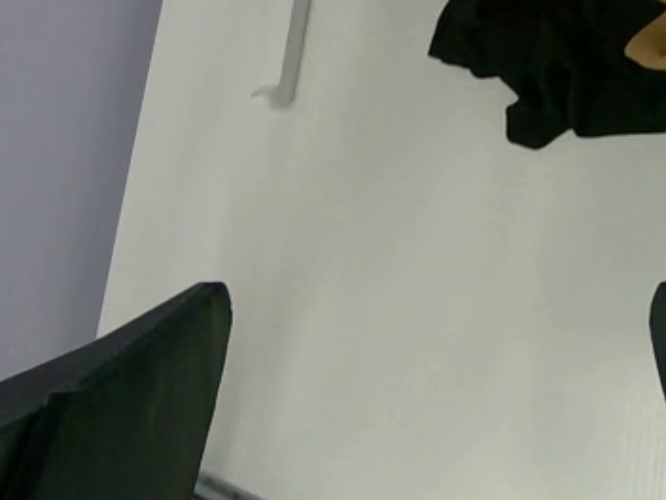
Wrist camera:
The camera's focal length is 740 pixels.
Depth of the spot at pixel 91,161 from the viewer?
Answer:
940 millimeters
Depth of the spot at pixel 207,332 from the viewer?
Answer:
140 millimeters
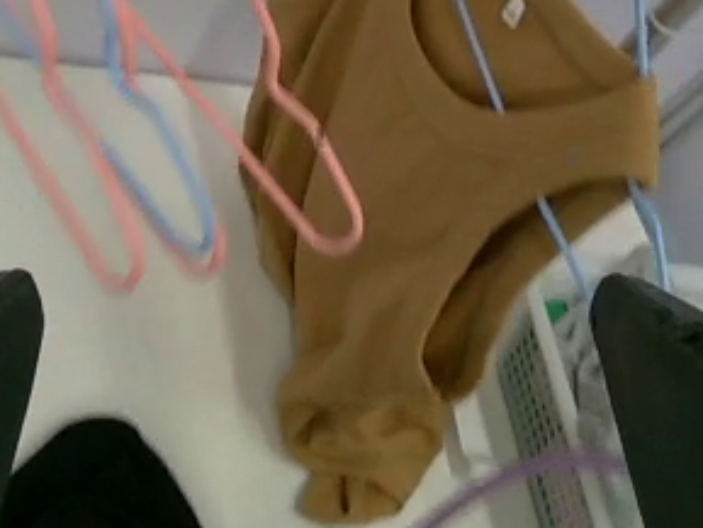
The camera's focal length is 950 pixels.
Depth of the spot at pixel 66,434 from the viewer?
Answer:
590 millimeters
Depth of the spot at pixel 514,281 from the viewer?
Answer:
500 millimeters
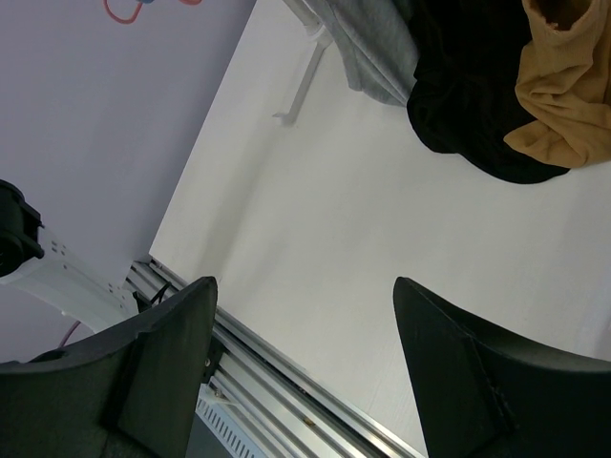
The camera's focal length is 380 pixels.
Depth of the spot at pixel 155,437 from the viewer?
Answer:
88 millimeters
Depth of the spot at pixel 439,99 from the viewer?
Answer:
401 millimeters
